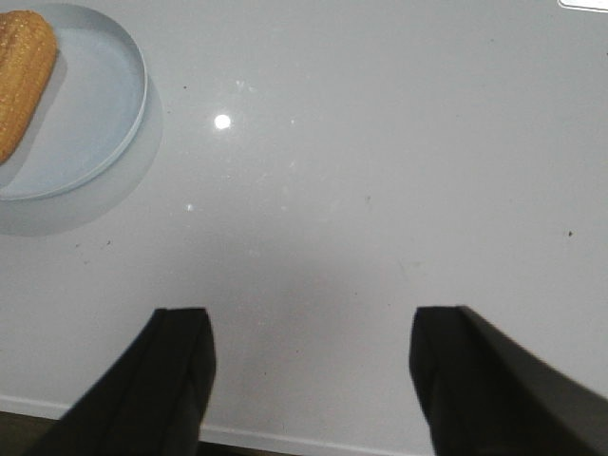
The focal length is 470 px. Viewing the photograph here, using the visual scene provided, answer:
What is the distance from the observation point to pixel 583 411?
71mm

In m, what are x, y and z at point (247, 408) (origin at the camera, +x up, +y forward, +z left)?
(-0.127, 0.314, 0.036)

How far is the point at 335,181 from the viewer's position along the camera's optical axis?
0.368 metres

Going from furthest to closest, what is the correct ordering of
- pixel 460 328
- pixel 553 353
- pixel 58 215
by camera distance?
pixel 58 215 → pixel 553 353 → pixel 460 328

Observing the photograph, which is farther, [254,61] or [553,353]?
[254,61]

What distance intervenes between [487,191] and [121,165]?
11.40 inches

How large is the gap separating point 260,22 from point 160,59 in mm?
95

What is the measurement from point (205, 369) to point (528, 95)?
383 millimetres

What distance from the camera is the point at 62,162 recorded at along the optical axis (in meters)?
0.376

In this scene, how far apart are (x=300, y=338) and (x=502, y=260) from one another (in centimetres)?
15.8

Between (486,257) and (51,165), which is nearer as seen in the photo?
(486,257)

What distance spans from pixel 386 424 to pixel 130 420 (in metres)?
0.269

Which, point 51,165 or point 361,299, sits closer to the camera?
point 361,299

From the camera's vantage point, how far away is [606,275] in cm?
34.1

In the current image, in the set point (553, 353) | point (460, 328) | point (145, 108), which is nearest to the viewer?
point (460, 328)

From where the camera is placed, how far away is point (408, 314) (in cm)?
33.3

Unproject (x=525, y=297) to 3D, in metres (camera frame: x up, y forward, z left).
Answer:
(-0.058, 0.336, -0.160)

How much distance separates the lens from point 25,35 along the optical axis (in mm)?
370

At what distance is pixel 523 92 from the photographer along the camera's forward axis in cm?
39.5

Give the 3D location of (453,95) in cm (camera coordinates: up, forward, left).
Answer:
(10.2, 39.4, -12.8)

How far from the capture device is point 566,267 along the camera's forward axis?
34.4 centimetres

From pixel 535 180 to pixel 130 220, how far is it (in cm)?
31.5

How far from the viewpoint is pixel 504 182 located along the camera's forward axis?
14.44 inches
